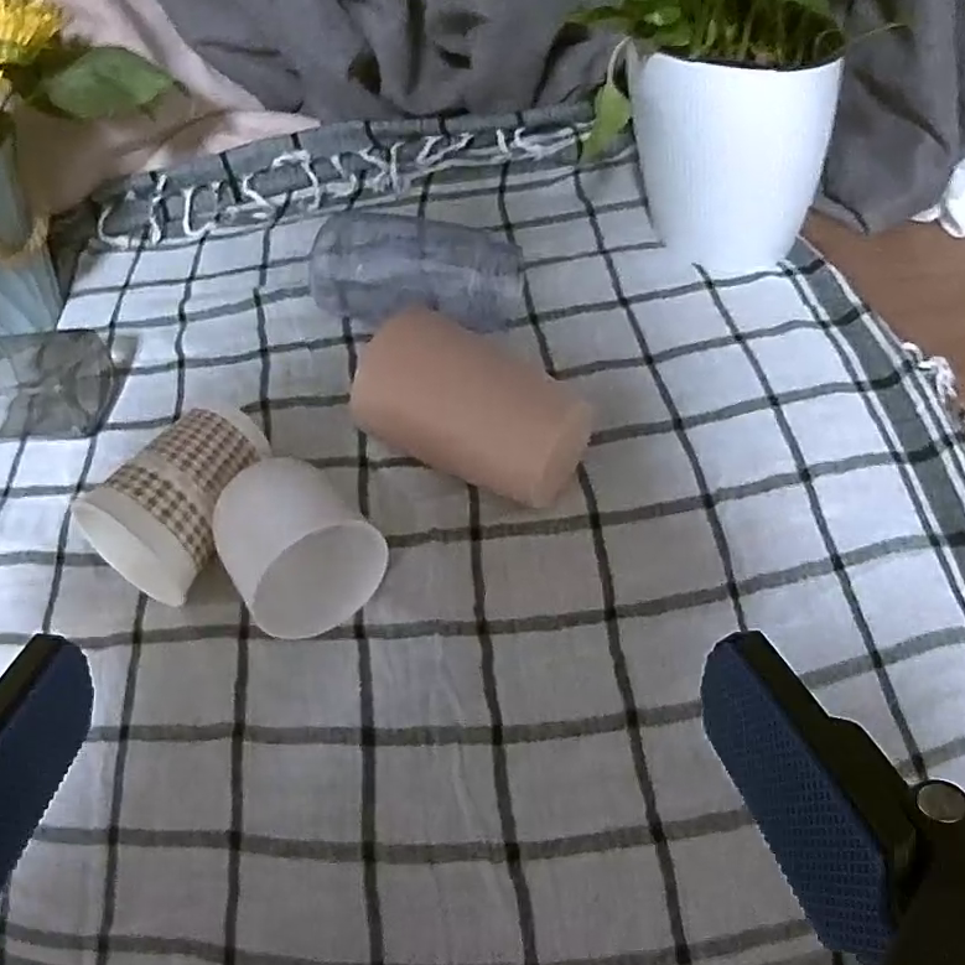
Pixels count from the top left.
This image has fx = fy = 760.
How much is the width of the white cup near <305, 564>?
about 8.4 centimeters
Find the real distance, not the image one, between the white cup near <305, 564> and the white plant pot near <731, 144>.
about 33.1 centimeters
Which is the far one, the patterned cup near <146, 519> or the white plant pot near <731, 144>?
the white plant pot
